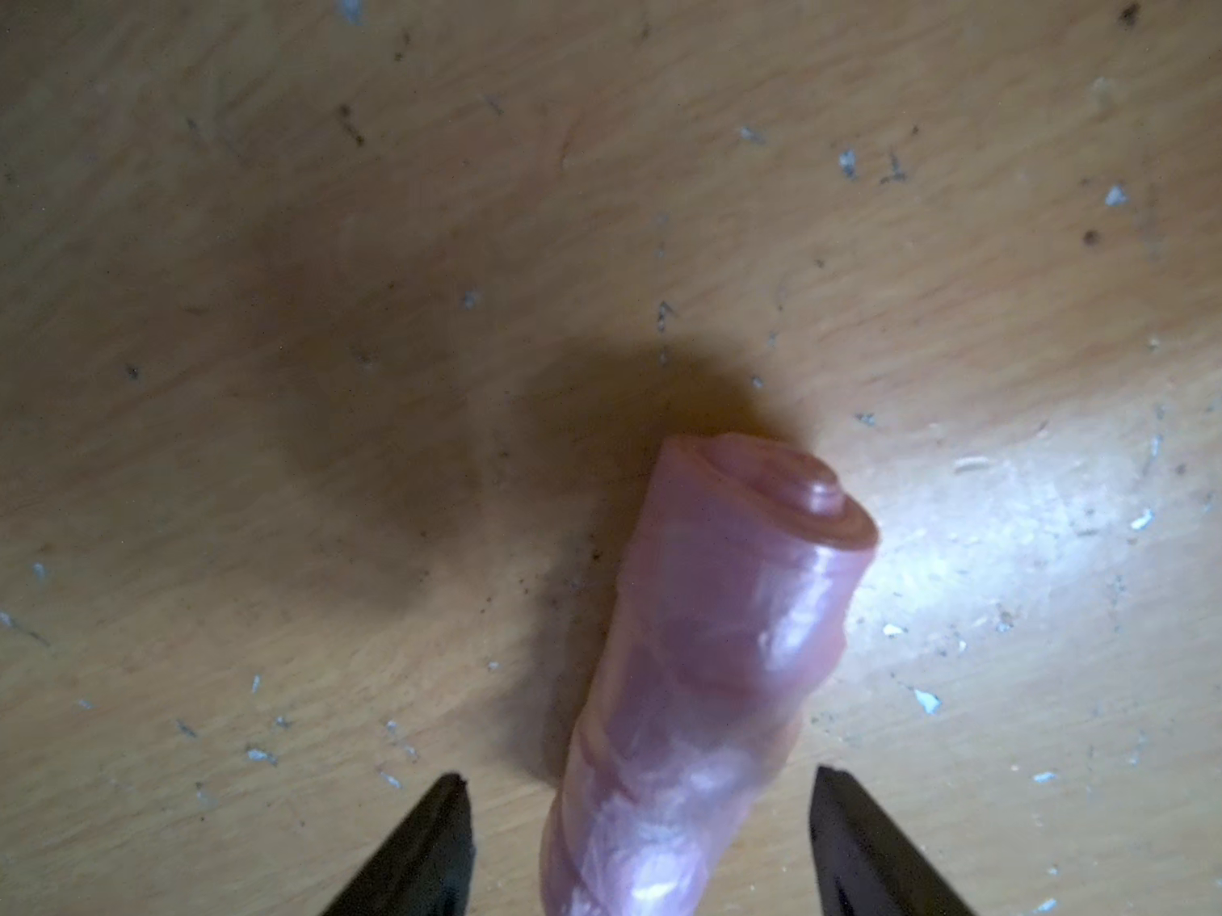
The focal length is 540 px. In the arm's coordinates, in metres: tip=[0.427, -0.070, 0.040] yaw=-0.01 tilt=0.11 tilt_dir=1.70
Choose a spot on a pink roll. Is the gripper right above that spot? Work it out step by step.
Pink roll: at (751, 547)
Going straight down, the gripper lands at: (634, 798)
Error right in the picture ≈ 0.018 m
Error up in the picture ≈ 0.046 m
Picture right, in the arm's axes = (cos(yaw), sin(yaw)) = (cos(-0.01), sin(-0.01)) = (1.000, -0.010)
Picture up, in the arm's axes = (-sin(yaw), cos(yaw)) = (0.010, 1.000)
Move = error right * picture right + error up * picture up = 0.018 * (1.000, -0.010) + 0.046 * (0.010, 1.000) = (0.018, 0.046) m
Target = tip + move = (0.427, -0.070) + (0.018, 0.046) = (0.445, -0.024) m
Length of the move = sqrt(0.018^2 + 0.046^2) = 0.049 m
Lined up (within 0.02 m)? 0.049 >= 0.02, so no
